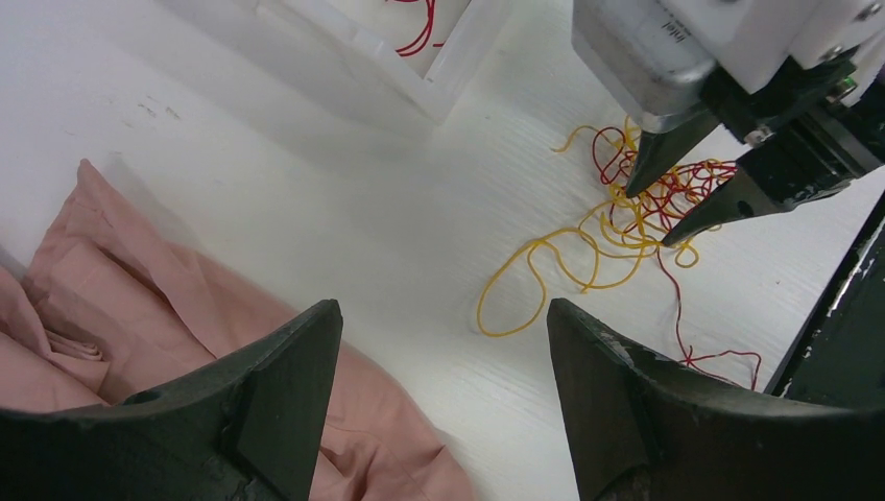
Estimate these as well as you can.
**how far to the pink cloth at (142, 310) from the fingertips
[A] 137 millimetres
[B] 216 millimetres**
[B]

